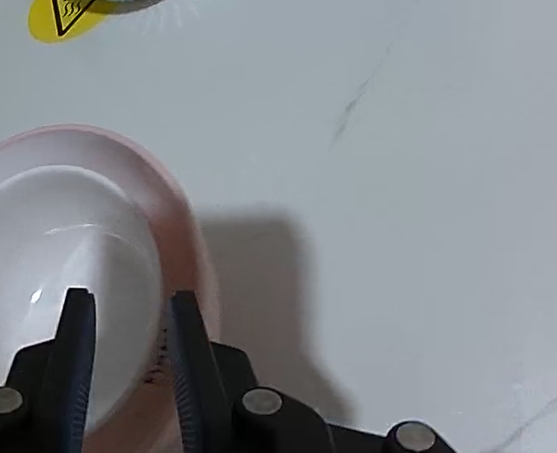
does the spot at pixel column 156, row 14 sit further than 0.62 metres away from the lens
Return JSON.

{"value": false}

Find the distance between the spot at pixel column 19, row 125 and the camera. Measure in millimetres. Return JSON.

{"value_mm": 310}

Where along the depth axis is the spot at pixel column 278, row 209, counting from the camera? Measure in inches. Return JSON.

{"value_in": 9.7}

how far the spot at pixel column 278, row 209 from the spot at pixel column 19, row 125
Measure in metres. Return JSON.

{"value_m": 0.198}

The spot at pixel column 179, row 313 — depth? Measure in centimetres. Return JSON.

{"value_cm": 11.3}

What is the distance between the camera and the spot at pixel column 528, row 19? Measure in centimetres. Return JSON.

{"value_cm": 24.8}

